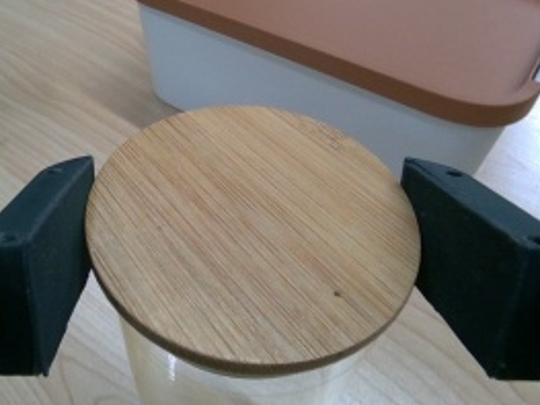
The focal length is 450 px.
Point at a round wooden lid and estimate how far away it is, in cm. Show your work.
Pixel: (253, 233)
Edge pixels: (89, 241), (417, 241)
Apparent size = 417 - 89 = 328 px
True size ≈ 5.5 cm
Distance = focal length · true size / apparent size = 450 · 5.5 / 328 = 7.5 cm
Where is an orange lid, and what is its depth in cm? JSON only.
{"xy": [430, 25], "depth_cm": 26.1}
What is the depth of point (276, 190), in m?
0.08
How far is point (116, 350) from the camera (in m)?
0.21
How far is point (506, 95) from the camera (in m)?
0.20
